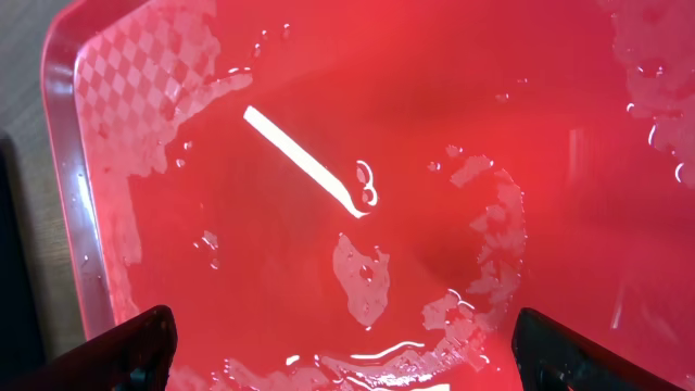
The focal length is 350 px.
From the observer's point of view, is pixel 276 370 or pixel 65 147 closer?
pixel 276 370

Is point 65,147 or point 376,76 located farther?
point 65,147

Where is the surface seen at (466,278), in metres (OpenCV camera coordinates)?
(0.050, 0.034, 0.143)

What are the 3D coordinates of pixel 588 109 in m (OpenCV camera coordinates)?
(0.083, -0.029, 0.119)

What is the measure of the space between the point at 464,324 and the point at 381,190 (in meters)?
0.065

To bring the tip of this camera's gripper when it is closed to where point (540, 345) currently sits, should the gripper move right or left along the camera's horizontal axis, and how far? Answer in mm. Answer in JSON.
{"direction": "right", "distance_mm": 46}

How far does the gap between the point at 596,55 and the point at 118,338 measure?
0.157 meters

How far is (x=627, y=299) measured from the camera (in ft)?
0.390

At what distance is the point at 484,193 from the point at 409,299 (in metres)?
0.056

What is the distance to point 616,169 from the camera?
11.7cm

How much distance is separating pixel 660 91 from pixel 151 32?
0.831 ft

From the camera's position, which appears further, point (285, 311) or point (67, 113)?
point (67, 113)

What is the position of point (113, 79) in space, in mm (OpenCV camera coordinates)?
(-158, -78, 239)

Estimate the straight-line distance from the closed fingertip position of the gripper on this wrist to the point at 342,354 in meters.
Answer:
0.091

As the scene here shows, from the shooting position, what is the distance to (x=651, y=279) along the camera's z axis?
11.5 centimetres

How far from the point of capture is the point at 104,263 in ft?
0.873

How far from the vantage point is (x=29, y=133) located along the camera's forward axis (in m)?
0.309

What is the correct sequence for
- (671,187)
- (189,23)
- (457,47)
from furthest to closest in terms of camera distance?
(189,23) → (457,47) → (671,187)

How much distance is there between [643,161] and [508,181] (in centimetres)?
4.1

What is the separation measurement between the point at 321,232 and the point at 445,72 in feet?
0.299

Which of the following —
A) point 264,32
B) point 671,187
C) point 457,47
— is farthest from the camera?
point 264,32

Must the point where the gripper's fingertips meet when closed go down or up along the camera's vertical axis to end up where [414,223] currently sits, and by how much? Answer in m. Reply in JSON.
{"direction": "up", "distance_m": 0.022}

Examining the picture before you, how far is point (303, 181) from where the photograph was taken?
0.175 meters

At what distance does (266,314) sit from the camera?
19.5cm

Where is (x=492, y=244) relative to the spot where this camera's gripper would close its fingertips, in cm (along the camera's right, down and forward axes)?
(5.8, -1.5, 4.2)

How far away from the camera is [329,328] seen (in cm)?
17.6

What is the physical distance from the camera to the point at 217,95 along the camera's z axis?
0.643 ft
